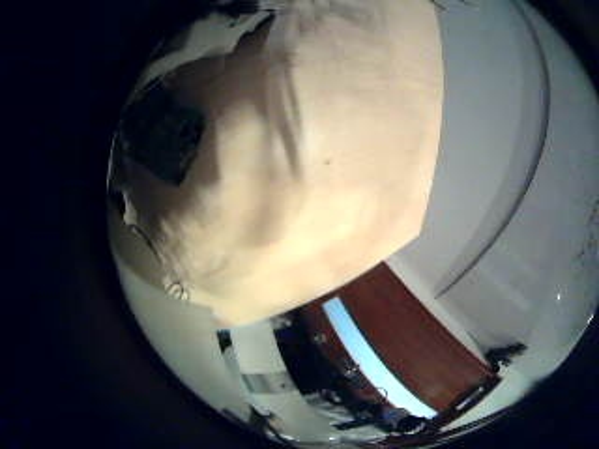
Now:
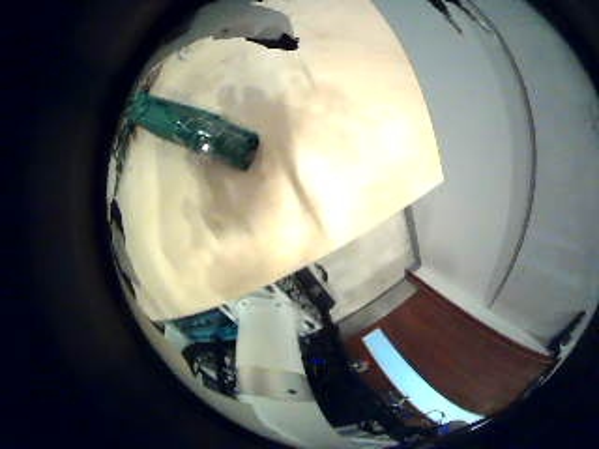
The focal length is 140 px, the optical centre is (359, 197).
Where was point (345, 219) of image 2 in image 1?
[316, 287]
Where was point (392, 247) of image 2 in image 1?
[359, 225]
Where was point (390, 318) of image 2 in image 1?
[348, 289]
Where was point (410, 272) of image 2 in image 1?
hidden
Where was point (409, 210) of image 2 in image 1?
hidden
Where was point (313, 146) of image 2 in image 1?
[280, 251]
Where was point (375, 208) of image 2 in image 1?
[345, 274]
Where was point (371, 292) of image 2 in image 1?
hidden
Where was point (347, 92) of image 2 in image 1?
[330, 170]
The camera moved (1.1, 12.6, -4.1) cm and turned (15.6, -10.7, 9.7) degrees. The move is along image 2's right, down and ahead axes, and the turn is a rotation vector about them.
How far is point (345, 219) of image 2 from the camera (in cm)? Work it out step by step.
In image 1: (316, 287)
Lens distortion: too large to triangulate
Depth by eye ≈ 15.9 cm
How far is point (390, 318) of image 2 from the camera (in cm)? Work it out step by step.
In image 1: (348, 289)
Lens distortion: too large to triangulate
Depth by eye ≈ 101.2 cm
